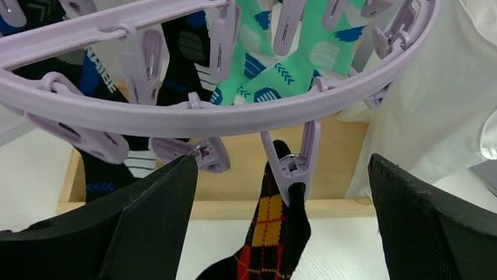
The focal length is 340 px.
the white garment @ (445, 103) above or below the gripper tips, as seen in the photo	above
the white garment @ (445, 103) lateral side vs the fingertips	right
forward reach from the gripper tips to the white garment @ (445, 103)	167 mm
